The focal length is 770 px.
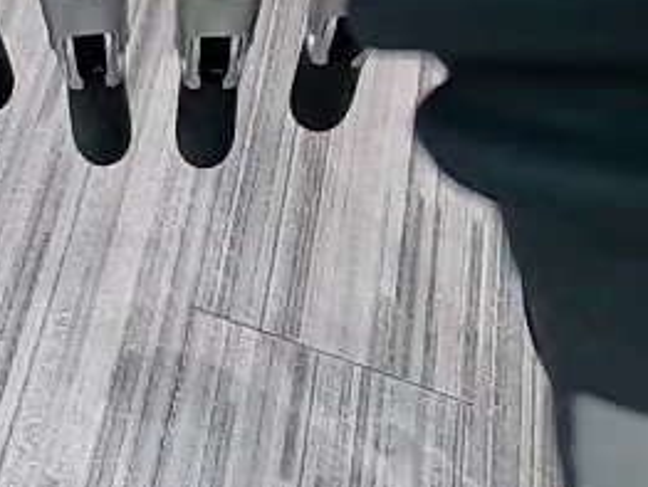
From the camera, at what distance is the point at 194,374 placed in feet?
2.007

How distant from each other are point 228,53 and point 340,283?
586mm

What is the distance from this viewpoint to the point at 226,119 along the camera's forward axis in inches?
6.76

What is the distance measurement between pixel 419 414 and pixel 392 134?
29.3 cm

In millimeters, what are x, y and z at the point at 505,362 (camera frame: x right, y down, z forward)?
(170, 117, 799)

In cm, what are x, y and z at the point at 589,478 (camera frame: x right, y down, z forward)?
(2.7, 2.5, 8.7)

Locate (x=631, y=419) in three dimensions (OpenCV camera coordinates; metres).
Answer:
(0.028, 0.016, 0.078)

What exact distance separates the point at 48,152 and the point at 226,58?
0.516 meters

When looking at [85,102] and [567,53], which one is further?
[85,102]

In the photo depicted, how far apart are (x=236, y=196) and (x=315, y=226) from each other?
0.083m

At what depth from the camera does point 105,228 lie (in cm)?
62.0

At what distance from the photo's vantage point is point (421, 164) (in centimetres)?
85.0

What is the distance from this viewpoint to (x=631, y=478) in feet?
0.268

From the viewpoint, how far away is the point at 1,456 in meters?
0.506

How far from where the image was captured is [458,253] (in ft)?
2.703

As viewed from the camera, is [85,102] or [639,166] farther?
[85,102]

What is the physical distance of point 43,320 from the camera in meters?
0.560

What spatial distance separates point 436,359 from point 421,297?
6.1 cm

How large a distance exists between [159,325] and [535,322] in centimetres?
55.6

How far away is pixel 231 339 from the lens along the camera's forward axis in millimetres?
642
